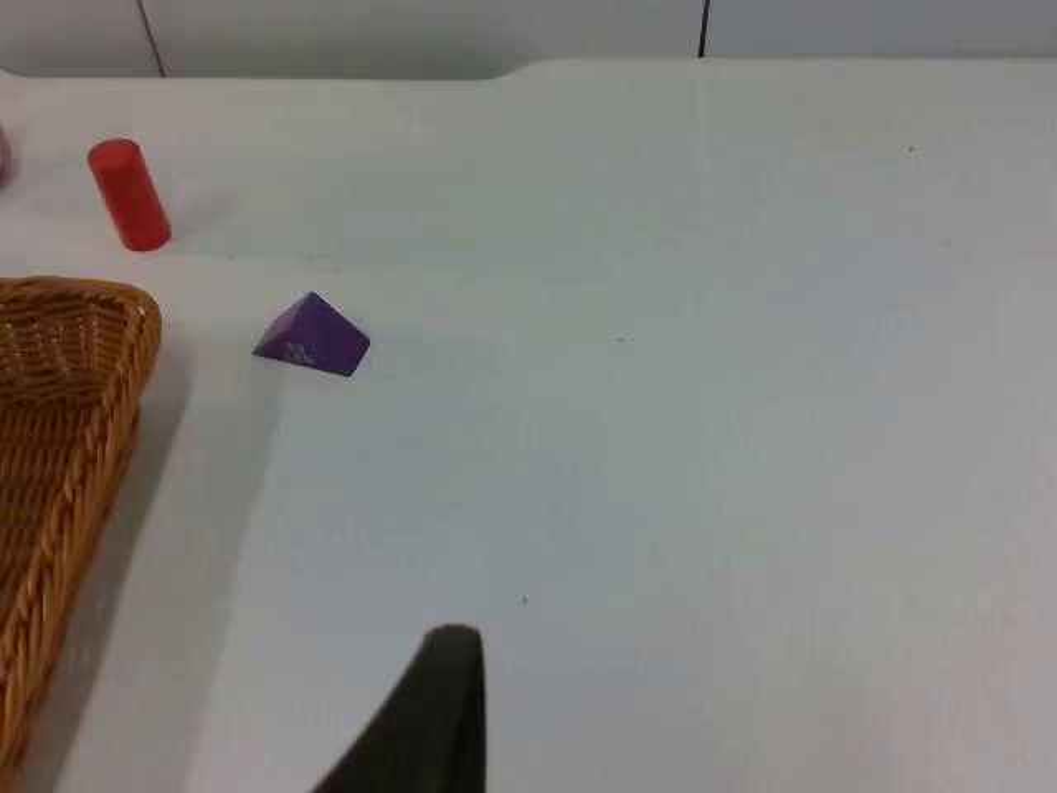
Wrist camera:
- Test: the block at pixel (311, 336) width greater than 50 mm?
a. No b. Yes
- a. No
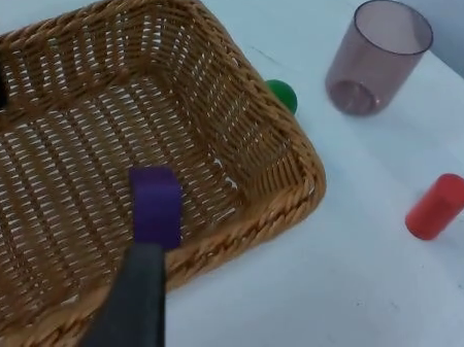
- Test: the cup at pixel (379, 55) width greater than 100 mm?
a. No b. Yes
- a. No
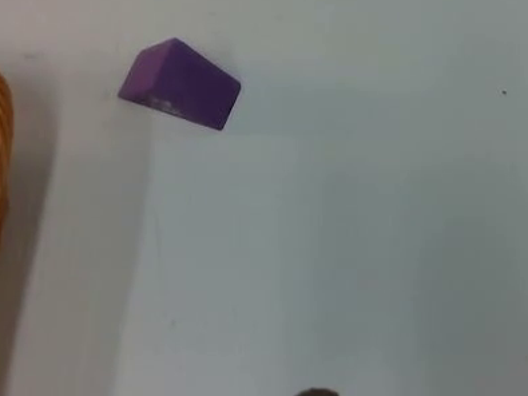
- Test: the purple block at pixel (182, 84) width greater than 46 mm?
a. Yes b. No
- b. No
